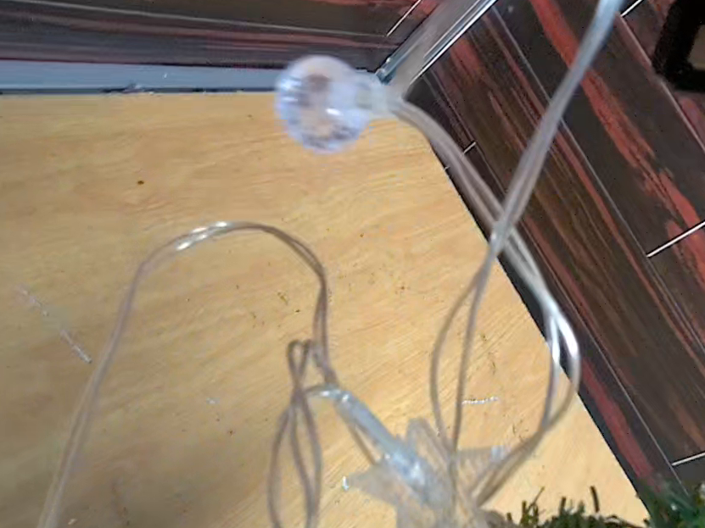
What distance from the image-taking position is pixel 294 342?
41.9 centimetres

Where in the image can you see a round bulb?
(321, 102)

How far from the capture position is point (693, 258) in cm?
59.2

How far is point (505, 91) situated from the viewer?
0.691m

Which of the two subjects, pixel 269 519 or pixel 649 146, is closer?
pixel 269 519

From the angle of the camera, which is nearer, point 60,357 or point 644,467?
point 60,357

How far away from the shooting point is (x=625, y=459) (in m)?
0.700

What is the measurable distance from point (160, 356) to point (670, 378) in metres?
0.571

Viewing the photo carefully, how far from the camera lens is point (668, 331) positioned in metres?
0.629

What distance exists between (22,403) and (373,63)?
0.523 m

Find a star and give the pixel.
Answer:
(423, 481)

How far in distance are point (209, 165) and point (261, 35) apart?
13.5 cm

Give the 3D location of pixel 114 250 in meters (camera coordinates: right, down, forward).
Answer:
(-0.145, -0.008, 0.387)

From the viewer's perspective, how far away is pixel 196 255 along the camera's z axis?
42.3cm

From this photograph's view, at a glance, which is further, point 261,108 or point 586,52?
point 586,52

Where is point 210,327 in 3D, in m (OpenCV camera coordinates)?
(-0.091, 0.040, 0.405)

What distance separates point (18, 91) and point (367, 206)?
0.295 m

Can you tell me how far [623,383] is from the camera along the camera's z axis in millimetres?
679

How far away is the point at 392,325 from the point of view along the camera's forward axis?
520mm
